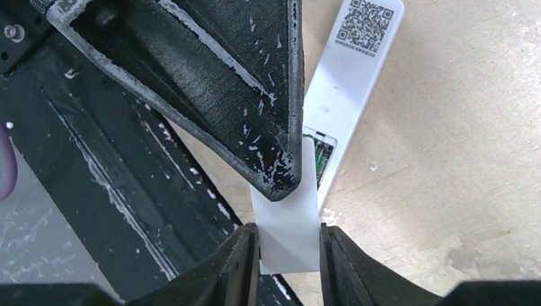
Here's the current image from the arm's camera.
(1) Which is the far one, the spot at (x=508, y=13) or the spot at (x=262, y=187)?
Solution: The spot at (x=508, y=13).
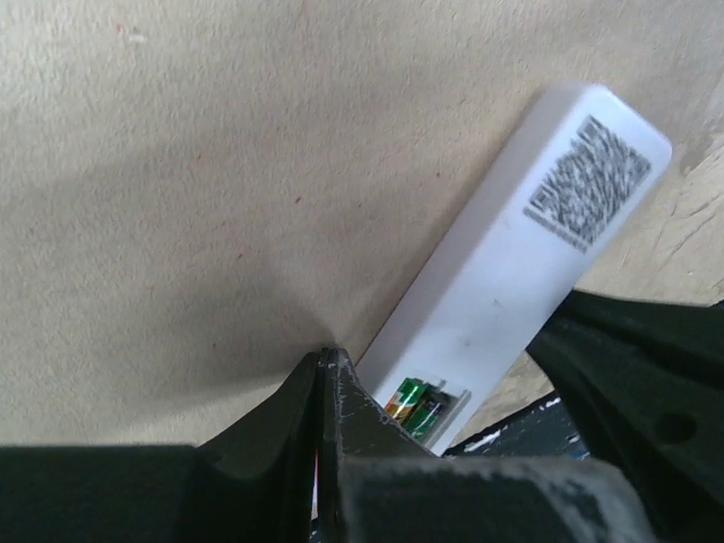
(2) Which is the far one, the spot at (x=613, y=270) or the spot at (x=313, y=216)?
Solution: The spot at (x=613, y=270).
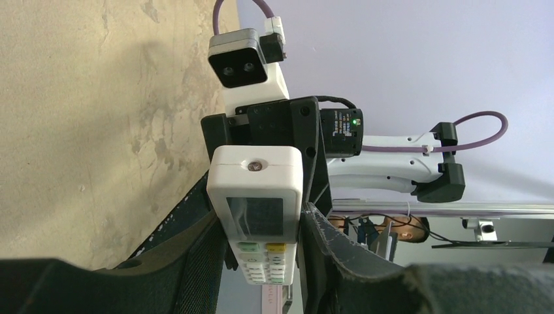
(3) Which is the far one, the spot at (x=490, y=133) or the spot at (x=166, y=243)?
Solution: The spot at (x=490, y=133).
